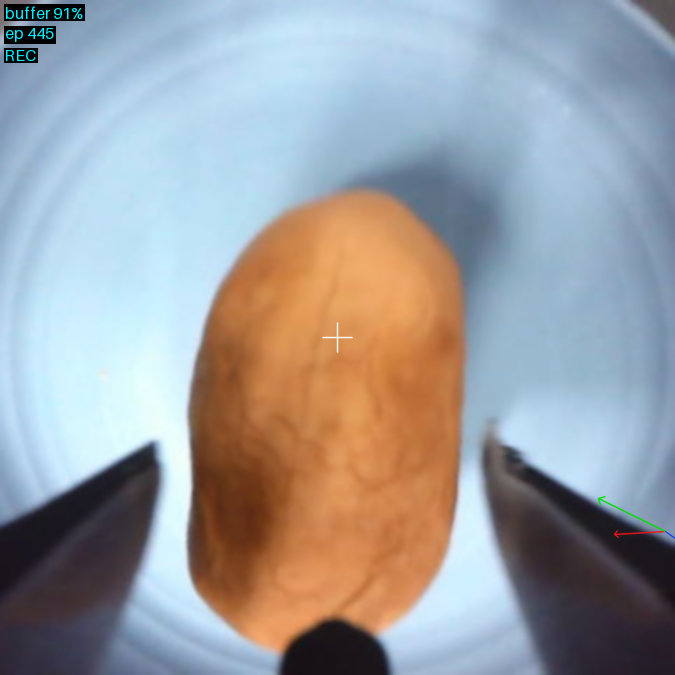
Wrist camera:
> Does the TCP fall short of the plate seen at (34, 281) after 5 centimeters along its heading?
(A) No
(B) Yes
(A)
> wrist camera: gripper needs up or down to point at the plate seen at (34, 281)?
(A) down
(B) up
(B)
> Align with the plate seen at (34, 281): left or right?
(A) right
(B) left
(B)
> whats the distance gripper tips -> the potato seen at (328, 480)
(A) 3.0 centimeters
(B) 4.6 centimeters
(A)
